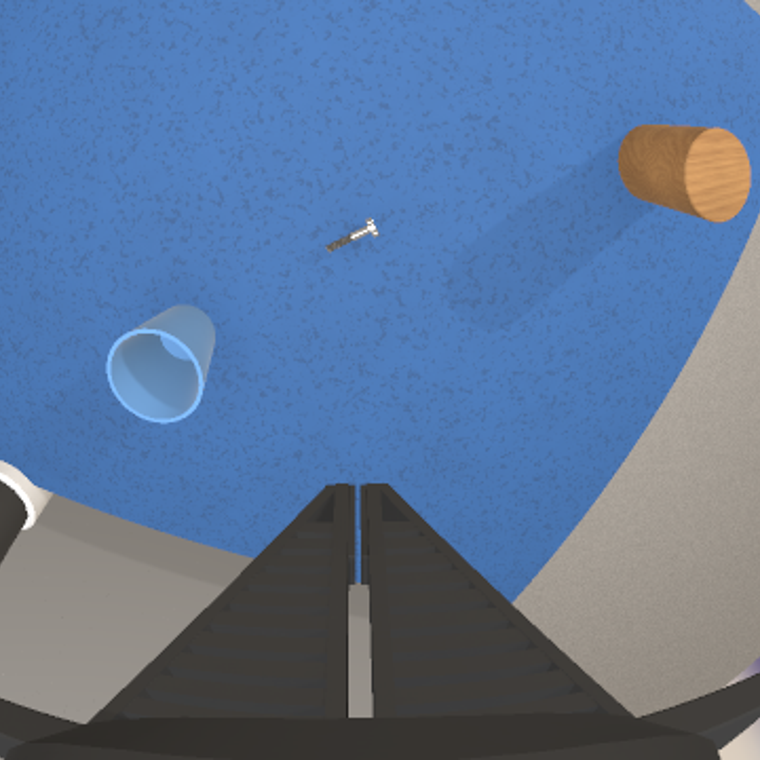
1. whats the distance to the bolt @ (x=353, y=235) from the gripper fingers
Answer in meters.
About 0.257 m.
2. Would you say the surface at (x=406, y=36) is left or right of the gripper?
Right.
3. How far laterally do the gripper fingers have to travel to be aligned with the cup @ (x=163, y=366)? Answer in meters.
0.150 m left to line up with the cup @ (x=163, y=366).
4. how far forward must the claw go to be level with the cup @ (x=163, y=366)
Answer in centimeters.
Estimated 24.4 cm.
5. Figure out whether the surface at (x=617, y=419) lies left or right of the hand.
Confirmed: right.
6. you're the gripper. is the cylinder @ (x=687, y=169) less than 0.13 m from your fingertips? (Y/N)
N
